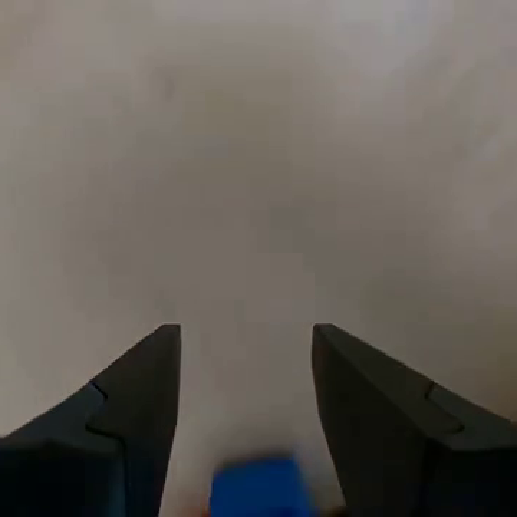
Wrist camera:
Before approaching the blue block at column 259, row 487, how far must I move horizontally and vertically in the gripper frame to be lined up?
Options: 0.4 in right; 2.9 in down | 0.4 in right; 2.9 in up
0.4 in right; 2.9 in down
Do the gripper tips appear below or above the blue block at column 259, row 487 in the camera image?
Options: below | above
above
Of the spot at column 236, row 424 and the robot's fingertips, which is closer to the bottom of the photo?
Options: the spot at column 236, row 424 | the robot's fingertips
the spot at column 236, row 424
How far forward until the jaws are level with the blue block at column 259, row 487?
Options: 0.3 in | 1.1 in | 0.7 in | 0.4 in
1.1 in
